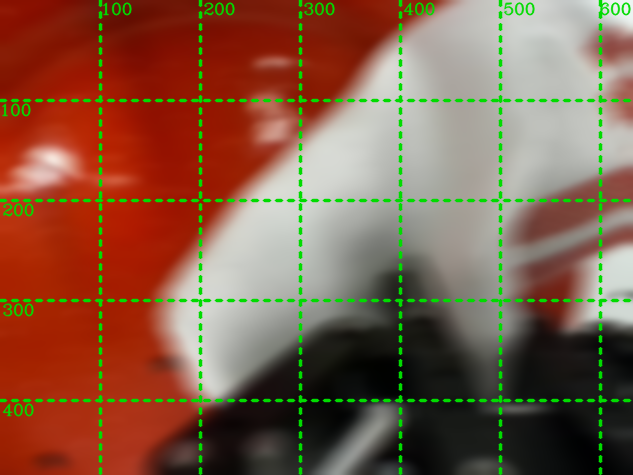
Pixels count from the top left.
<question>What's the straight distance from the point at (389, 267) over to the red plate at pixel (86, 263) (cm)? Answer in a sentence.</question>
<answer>Measured in 3D, the distance from the point at (389, 267) to the red plate at pixel (86, 263) is 9.1 centimetres.</answer>
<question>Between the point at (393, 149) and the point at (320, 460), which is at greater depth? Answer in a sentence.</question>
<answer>Of the point at (393, 149) and the point at (320, 460), the more distant from the viewpoint is the point at (393, 149).</answer>
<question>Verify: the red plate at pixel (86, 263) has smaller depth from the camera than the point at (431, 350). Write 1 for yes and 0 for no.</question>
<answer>0</answer>
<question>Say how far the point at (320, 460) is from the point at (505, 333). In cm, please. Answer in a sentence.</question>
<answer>In the real scene, the point at (320, 460) and the point at (505, 333) are separated by 5.4 centimetres, point to point.</answer>
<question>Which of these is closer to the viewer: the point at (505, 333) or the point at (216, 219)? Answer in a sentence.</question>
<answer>In the depth comparison of the point at (505, 333) and the point at (216, 219), the closer one is the point at (505, 333).</answer>
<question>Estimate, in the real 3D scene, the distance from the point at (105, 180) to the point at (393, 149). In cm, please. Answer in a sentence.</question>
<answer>The 3D distance between the point at (105, 180) and the point at (393, 149) comes to 8.4 centimetres.</answer>
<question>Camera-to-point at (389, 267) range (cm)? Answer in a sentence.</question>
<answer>Relative to the camera, the point at (389, 267) sits at a depth of 15.9 centimetres.</answer>
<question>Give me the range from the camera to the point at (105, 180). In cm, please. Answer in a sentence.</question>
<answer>Judging by eye, the point at (105, 180) is 14.7 centimetres from the camera.</answer>
